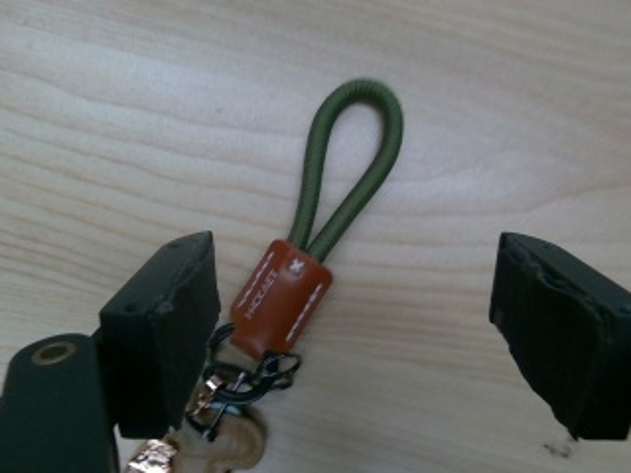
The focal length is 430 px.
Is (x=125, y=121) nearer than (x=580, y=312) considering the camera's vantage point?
No

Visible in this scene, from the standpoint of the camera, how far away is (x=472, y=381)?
157mm

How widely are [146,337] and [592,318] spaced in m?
0.071

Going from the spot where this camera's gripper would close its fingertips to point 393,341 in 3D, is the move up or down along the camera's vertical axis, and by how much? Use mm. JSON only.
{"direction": "down", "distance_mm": 32}

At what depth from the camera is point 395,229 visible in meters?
0.156

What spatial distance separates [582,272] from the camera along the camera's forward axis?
7.8 centimetres

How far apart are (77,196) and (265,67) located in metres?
0.080

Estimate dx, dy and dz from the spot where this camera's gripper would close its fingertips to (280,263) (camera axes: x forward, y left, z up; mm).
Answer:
(31, 22, -2)

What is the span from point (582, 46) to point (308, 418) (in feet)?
0.563

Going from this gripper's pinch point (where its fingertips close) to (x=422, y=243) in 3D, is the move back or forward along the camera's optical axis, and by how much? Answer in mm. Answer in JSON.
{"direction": "forward", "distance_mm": 44}

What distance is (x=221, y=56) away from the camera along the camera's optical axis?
15.3 centimetres

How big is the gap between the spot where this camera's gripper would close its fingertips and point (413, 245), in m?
0.051

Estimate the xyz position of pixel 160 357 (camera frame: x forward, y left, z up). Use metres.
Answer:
(0.069, 0.025, -0.020)

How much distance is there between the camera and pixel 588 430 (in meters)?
0.070

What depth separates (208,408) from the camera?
146 millimetres

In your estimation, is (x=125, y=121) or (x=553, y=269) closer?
(x=553, y=269)

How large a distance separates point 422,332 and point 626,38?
0.442 ft

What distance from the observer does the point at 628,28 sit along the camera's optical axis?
15.9 centimetres

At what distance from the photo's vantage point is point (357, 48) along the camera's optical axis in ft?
0.509

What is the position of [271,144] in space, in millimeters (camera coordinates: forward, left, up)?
(154, 16, 33)

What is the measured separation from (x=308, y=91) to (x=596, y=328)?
120 millimetres

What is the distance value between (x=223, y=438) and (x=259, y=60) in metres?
0.134

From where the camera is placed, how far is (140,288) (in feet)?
0.246

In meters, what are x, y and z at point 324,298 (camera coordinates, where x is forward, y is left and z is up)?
(0.155, -0.003, -0.022)
